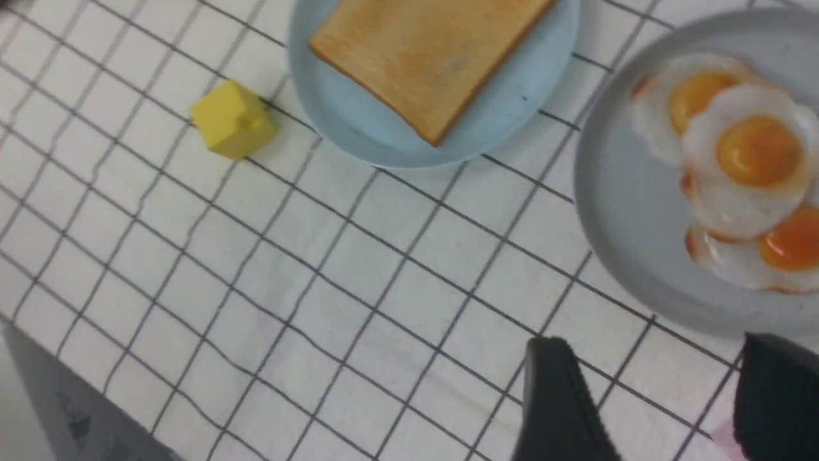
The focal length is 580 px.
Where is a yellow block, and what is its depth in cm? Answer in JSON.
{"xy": [231, 120], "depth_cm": 37.4}
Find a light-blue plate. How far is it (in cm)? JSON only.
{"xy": [354, 120], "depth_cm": 38.8}
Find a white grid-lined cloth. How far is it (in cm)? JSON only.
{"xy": [294, 298], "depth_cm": 38.5}
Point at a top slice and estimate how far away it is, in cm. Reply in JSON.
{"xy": [419, 50], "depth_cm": 36.7}
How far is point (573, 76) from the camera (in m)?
0.358
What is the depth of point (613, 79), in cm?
33.8
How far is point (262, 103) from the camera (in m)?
0.405
